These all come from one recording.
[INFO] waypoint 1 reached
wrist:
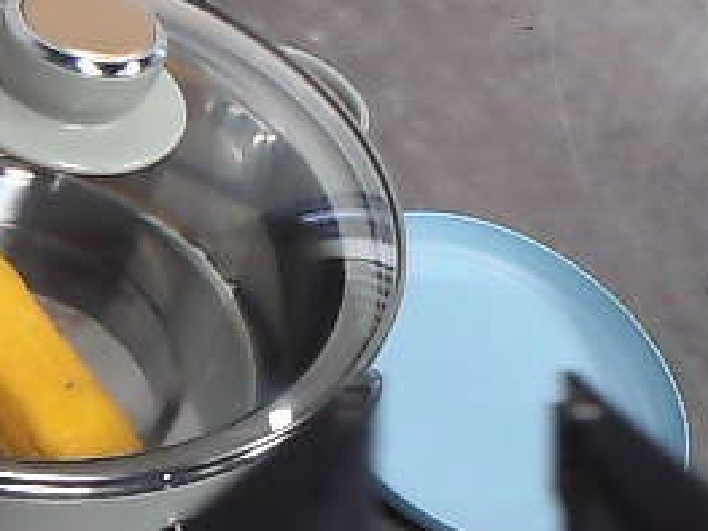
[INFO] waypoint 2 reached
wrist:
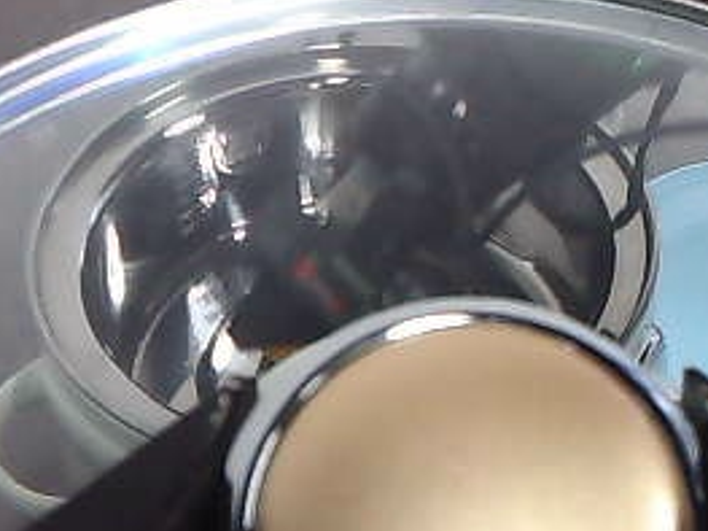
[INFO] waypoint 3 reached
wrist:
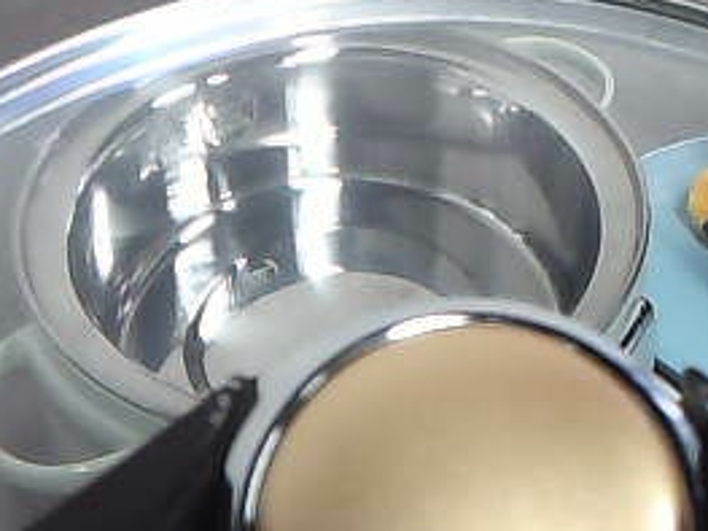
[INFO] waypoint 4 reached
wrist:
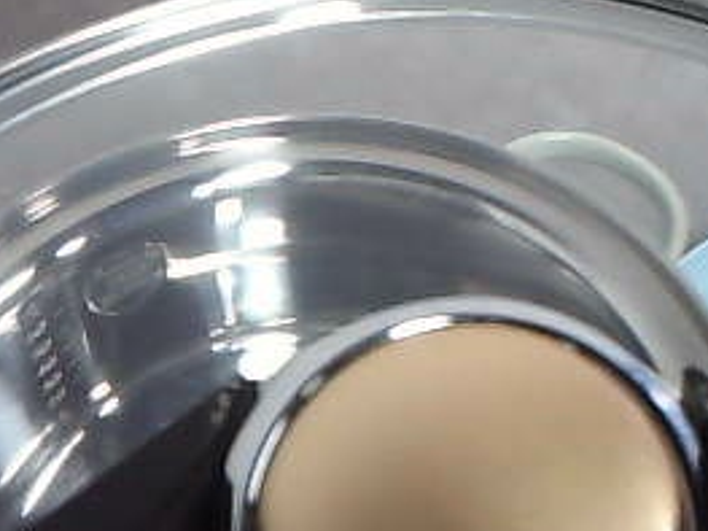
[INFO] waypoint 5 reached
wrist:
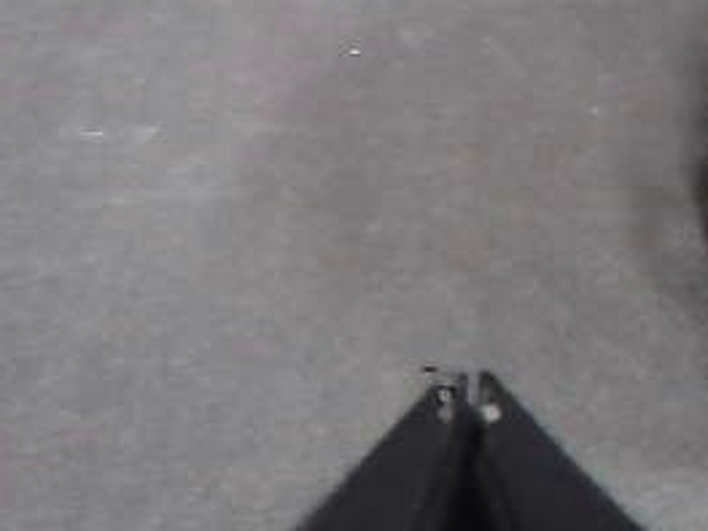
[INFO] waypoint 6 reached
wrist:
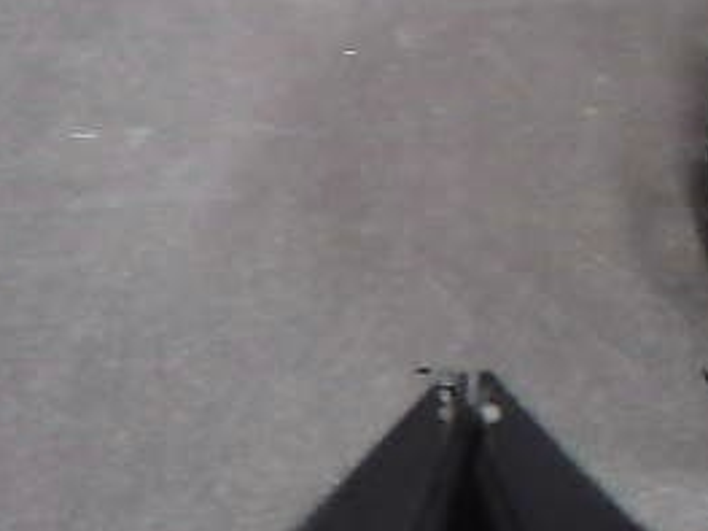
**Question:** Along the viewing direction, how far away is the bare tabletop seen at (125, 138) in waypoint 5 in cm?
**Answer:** 41.6 centimetres.

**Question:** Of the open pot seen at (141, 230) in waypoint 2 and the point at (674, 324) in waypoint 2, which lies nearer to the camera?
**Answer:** The open pot seen at (141, 230) in waypoint 2.

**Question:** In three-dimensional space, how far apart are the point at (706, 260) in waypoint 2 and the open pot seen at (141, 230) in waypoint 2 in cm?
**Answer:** 45.7 centimetres.

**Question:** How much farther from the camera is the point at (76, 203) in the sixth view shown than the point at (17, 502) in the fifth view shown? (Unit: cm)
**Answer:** 9.6 centimetres.

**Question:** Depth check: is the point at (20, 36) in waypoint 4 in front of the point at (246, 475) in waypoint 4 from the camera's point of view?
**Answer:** No.

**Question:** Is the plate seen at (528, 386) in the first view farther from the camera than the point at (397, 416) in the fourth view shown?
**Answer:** Yes.

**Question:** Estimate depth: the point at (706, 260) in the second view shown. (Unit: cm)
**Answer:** 61.9 centimetres.

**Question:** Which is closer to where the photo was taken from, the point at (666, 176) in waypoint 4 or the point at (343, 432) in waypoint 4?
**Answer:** The point at (343, 432) in waypoint 4.

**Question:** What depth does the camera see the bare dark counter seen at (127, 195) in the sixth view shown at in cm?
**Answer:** 38.8 centimetres.

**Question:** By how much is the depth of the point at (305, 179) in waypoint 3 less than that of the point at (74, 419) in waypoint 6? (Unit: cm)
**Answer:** 9.1 centimetres.

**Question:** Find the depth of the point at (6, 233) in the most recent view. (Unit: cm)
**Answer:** 37.6 centimetres.

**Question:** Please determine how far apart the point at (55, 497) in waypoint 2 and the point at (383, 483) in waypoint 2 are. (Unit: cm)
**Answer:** 19.1 centimetres.

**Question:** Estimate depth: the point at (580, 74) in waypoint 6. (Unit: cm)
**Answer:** 43.6 centimetres.

